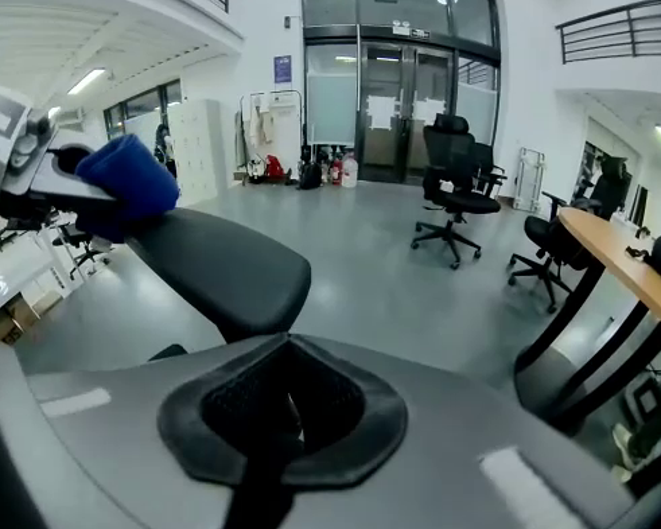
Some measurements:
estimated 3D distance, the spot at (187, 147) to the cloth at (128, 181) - 4.0m
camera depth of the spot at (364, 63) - 2.4m
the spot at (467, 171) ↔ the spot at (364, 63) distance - 2.6m
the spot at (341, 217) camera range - 2.2m
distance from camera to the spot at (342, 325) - 1.1m
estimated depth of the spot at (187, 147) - 2.7m
